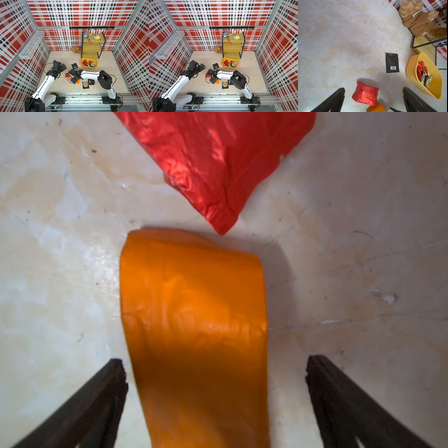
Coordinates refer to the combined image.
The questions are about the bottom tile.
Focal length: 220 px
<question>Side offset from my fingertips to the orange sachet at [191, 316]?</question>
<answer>0.4 inches left</answer>
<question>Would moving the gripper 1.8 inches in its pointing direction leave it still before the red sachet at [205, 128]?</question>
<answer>no</answer>
